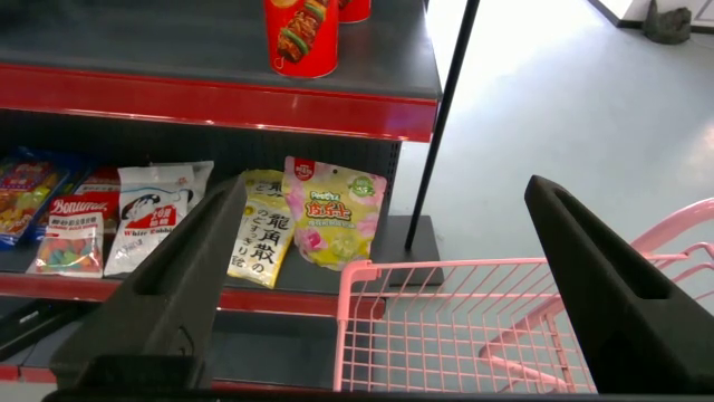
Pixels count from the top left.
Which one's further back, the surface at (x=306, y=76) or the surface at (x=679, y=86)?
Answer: The surface at (x=679, y=86).
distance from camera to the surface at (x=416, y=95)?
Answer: 0.34 meters.
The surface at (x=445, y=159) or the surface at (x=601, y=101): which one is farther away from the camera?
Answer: The surface at (x=601, y=101).
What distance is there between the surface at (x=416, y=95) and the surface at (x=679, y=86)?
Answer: 3.06 meters.
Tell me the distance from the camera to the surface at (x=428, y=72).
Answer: 0.36 meters.
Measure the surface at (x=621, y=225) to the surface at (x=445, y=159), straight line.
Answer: 0.80 meters.
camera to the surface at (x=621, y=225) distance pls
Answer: 1.56 meters.
